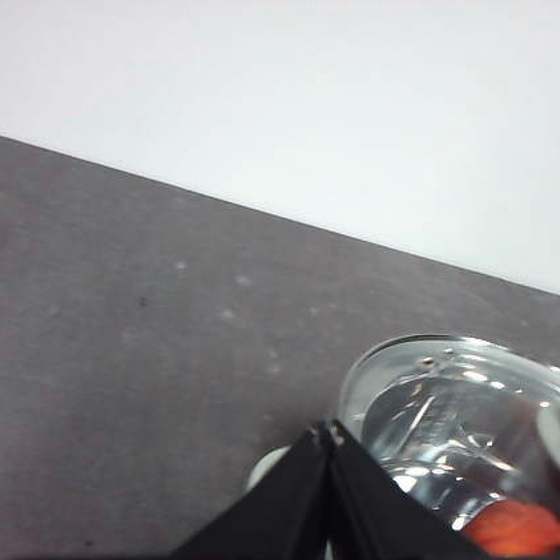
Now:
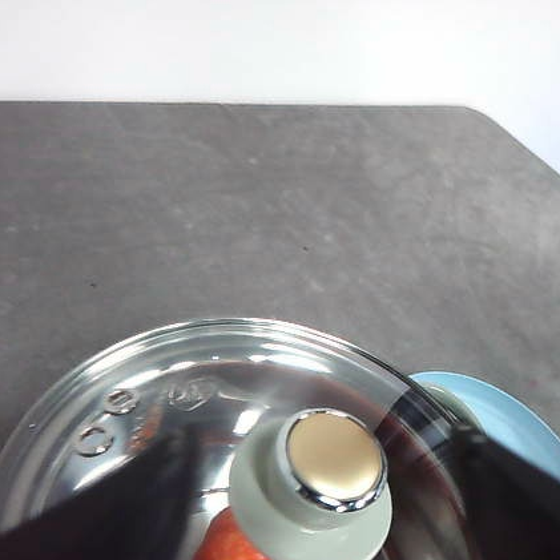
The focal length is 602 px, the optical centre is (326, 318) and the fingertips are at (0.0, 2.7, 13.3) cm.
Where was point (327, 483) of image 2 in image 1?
out of view
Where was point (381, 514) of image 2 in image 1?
out of view
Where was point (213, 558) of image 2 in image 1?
[484, 525]
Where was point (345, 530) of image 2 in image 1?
out of view
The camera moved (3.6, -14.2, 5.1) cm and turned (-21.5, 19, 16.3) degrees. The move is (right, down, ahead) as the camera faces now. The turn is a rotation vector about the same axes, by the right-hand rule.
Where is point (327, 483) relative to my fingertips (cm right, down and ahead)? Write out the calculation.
Match in image 1: out of view, so can't triangulate
Estimated depth ~ 22.3 cm
Right of the camera = (x - centre x) * depth / focal length = (327 - 326) * 22.3 / 602 = 0.0 cm
Down from the camera = (y - centre y) * depth / focal length = (483 - 318) * 22.3 / 602 = 6.1 cm
Offset = (right, down, depth) - fingertips = (0.0, 6.1, 22.3) - (0.0, 2.7, 13.3) = (0.0, 3.4, 9.0) cm
Would the fingertips close on that exact spot? no
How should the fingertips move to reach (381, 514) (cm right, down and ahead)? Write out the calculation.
Match in image 1: out of view, so can't triangulate
Estimated depth ~ 24.7 cm
Right of the camera = (x - centre x) * depth / focal length = (381 - 326) * 24.7 / 602 = 2.3 cm
Down from the camera = (y - centre y) * depth / focal length = (514 - 318) * 24.7 / 602 = 8.0 cm
Offset = (right, down, depth) - fingertips = (2.3, 8.0, 24.7) - (0.0, 2.7, 13.3) = (2.3, 5.3, 11.4) cm
Would the fingertips close on that exact spot? no
